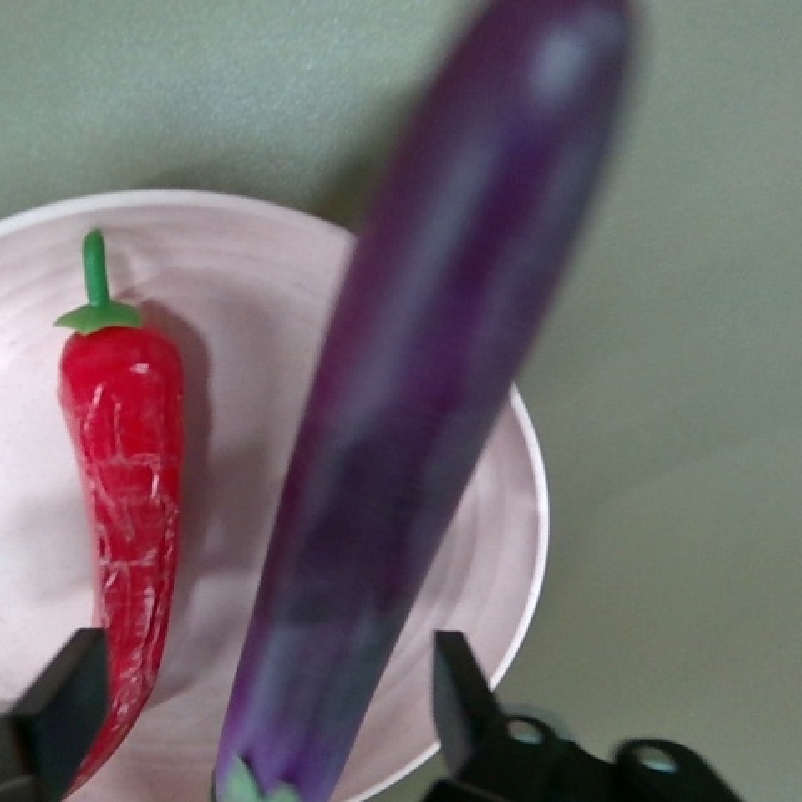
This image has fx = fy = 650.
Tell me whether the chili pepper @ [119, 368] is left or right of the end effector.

left

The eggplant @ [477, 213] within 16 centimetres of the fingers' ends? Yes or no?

yes

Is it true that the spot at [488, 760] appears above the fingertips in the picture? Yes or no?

no

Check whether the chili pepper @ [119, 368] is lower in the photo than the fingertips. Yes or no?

no

